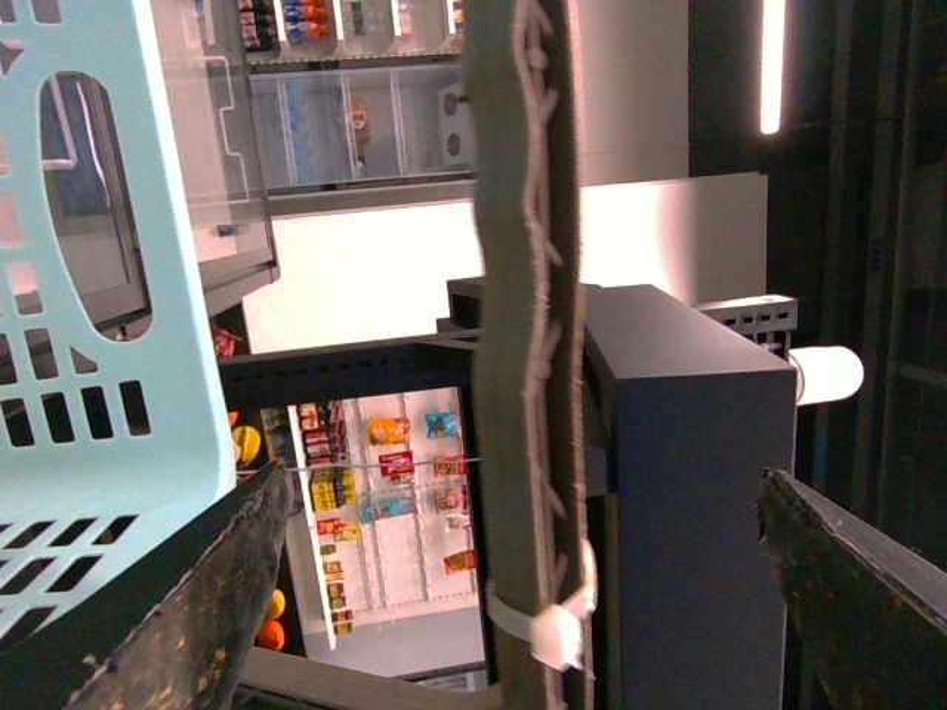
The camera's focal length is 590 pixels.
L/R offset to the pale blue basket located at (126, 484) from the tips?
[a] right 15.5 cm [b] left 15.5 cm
[b]
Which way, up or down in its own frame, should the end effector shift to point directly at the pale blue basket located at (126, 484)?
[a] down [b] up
[a]
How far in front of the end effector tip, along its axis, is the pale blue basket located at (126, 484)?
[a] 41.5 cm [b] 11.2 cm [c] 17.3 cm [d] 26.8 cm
[b]
